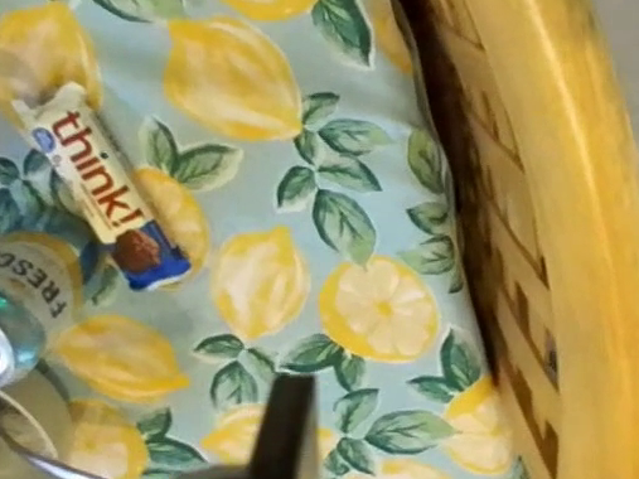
From the camera, how far is the spoon at (73, 477) (cm)?
Answer:
61.0 cm
From the camera, how far is the point at (299, 64) (cm)?
Answer:
53.5 cm
From the camera, how far is the point at (192, 468) (cm)?
Answer:
67.1 cm
From the camera, how far is the point at (522, 58) (cm)?
Answer:
33.5 cm
From the camera, how far is the point at (178, 453) (cm)?
Answer:
66.8 cm
From the camera, how far is the point at (0, 53) (cm)?
Answer:
55.7 cm
Camera-to-point at (482, 323) range (cm)?
Answer:
65.0 cm
